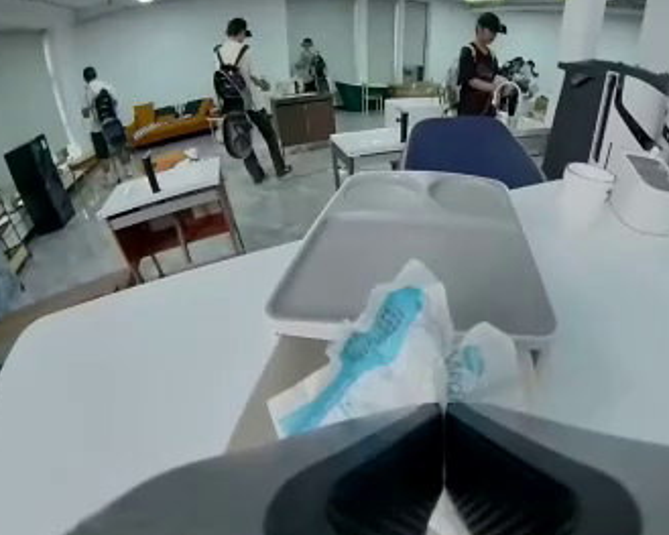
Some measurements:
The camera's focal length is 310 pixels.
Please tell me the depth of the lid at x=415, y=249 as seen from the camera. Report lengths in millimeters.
241 millimeters.

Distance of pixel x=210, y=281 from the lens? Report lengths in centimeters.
37.7 centimeters.

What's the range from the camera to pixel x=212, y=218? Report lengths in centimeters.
182.8 centimeters.

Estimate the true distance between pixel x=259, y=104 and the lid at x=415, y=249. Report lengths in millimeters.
3086 millimeters.

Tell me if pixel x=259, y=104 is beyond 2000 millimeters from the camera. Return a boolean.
True

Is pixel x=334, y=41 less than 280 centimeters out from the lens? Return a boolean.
False

